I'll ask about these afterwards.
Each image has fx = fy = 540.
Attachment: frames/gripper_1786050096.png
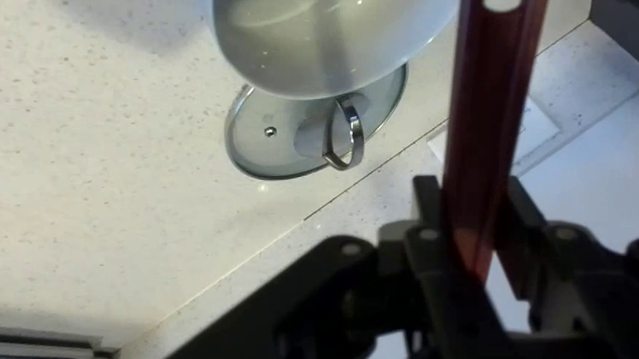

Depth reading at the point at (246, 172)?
The camera is 47.1 cm from the point at (246, 172).
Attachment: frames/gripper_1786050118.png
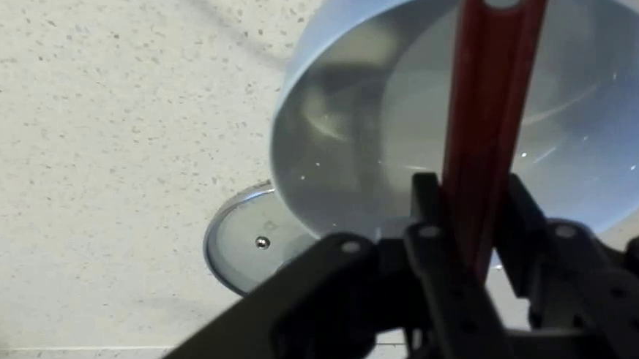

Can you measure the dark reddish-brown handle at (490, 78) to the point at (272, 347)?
Best guess: 8.3 cm.
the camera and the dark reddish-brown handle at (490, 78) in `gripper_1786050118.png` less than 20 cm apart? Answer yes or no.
yes
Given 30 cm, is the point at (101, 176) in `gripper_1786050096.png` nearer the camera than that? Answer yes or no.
no
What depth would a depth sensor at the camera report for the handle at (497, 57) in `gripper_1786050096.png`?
The handle at (497, 57) in `gripper_1786050096.png` sits about 11.7 cm away.
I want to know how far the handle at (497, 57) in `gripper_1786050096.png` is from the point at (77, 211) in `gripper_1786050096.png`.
approx 38.6 cm
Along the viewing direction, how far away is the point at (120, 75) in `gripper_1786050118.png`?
Around 28.0 cm.
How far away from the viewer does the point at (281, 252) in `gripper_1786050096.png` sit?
63.2 cm, roughly.
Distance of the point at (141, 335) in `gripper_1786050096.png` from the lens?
About 65.3 cm.
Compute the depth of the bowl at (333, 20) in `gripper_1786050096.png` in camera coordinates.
36.9 cm or so.
